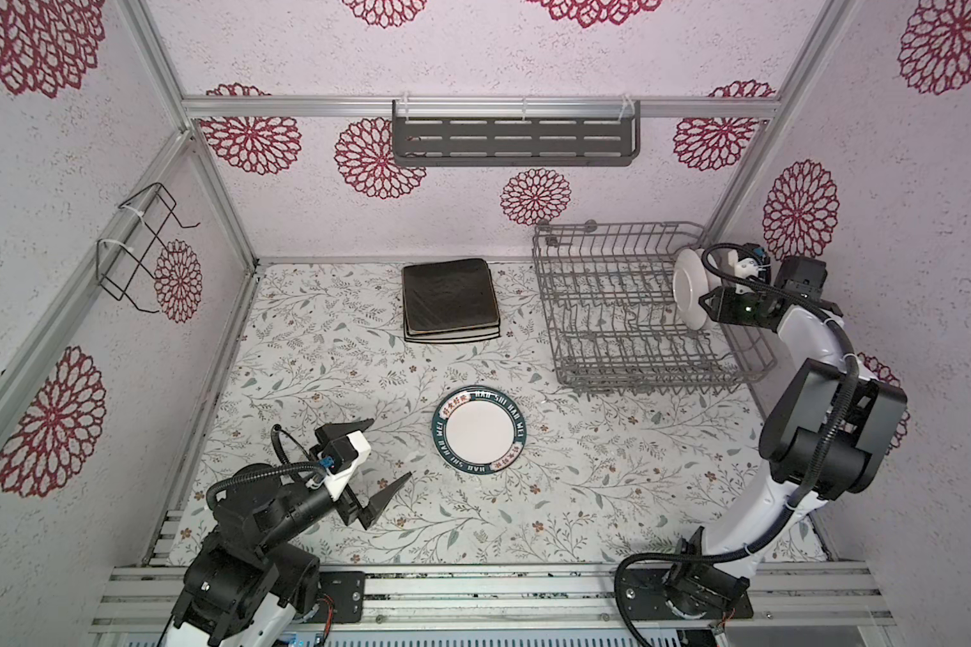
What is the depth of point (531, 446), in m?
0.92
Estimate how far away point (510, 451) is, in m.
0.89
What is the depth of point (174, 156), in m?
0.90
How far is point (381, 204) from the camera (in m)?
1.15
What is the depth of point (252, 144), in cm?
102.4
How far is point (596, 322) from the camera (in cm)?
110.6
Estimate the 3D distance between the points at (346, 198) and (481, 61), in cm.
44.3
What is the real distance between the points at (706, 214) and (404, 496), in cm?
96.6
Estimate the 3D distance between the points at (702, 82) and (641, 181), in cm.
23.9
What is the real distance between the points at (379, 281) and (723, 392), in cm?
81.2
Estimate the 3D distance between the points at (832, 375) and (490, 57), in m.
0.74
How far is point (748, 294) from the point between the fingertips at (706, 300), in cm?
11.8
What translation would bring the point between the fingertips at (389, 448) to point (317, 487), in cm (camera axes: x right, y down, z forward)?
-7.3, 1.4, -10.9
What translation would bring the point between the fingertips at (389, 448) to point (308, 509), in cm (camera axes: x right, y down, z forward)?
-8.7, 4.8, -9.4
